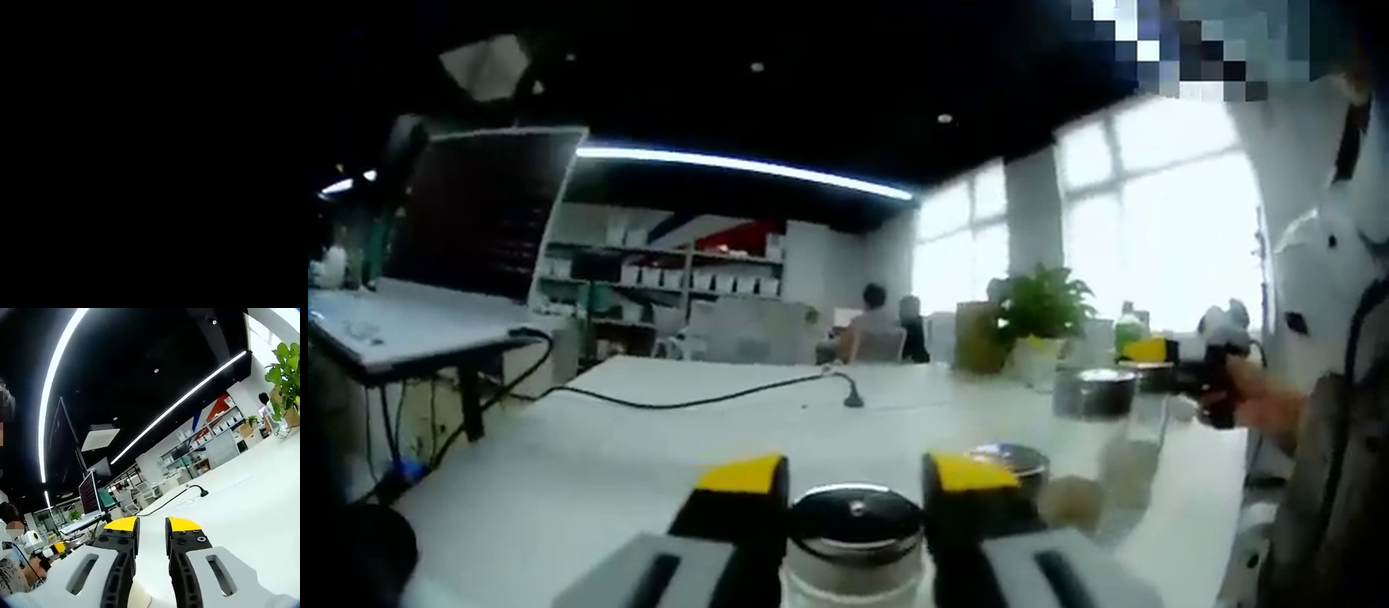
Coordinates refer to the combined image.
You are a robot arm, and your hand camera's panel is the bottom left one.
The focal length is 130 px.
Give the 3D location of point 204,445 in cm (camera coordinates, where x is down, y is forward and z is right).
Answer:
(-50.2, 483.1, 210.8)

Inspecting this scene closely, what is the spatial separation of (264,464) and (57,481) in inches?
230.25

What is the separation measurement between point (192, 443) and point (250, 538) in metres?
5.31

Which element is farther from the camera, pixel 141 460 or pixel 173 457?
pixel 141 460

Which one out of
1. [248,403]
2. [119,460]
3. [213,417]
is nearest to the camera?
[248,403]

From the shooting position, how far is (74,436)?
614 mm

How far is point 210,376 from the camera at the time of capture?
9.004ft

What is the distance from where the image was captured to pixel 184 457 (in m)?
3.94

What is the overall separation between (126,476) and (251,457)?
199.38 inches

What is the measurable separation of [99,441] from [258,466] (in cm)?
356.9

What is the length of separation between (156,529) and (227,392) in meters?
5.38

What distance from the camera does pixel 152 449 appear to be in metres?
5.58

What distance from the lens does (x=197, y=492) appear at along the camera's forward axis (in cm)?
61.0

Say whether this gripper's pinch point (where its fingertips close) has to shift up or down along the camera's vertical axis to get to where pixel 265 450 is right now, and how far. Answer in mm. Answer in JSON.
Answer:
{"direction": "up", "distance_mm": 91}

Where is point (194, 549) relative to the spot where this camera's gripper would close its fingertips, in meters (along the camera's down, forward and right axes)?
(-0.004, -0.070, 0.010)

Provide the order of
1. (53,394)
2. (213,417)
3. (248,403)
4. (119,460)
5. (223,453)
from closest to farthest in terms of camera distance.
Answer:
(223,453) < (53,394) < (248,403) < (213,417) < (119,460)

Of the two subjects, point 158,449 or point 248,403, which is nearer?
point 248,403

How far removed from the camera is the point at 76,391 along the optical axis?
6.495 feet

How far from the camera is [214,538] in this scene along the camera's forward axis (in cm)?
19.5

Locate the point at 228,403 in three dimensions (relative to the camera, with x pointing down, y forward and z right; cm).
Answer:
(-200.8, 389.7, 285.7)

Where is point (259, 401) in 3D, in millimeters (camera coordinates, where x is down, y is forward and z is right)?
(-2019, 3140, 3857)

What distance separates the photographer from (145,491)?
394.7 cm

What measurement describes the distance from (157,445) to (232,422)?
317.9 centimetres

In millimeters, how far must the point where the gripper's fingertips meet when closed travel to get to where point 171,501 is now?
651

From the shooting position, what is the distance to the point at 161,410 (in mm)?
4044

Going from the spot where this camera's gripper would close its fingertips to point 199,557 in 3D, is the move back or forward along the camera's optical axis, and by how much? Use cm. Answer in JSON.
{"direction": "back", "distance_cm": 7.8}
